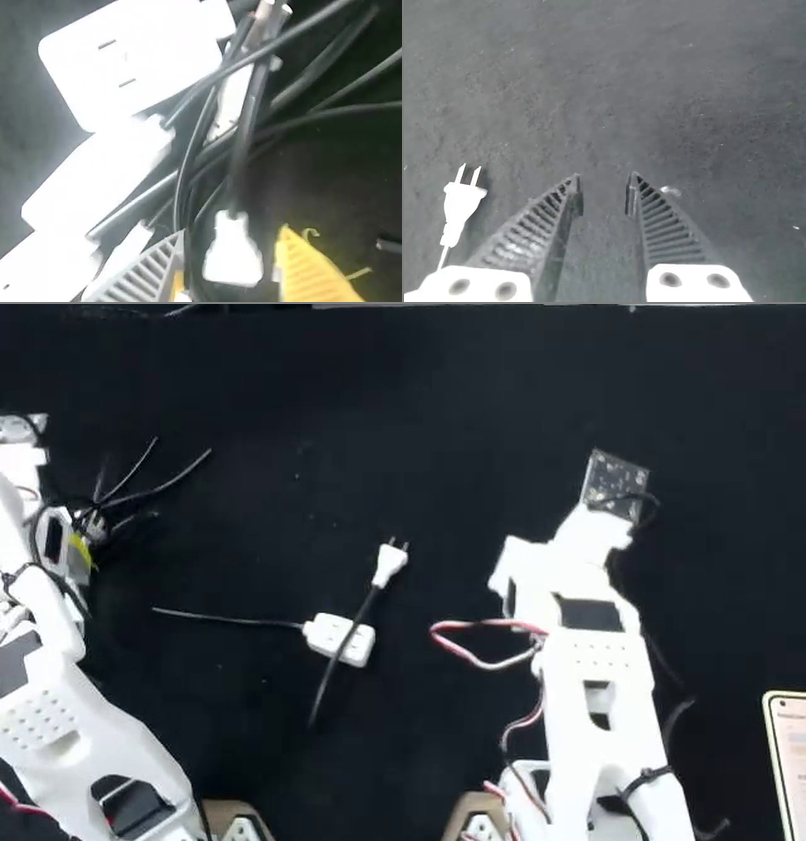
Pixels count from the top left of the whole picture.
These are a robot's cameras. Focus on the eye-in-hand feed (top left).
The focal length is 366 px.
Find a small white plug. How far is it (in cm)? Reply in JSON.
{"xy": [232, 260], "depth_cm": 13.8}
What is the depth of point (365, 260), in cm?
15.8
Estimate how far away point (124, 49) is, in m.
0.111
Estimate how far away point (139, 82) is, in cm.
11.7
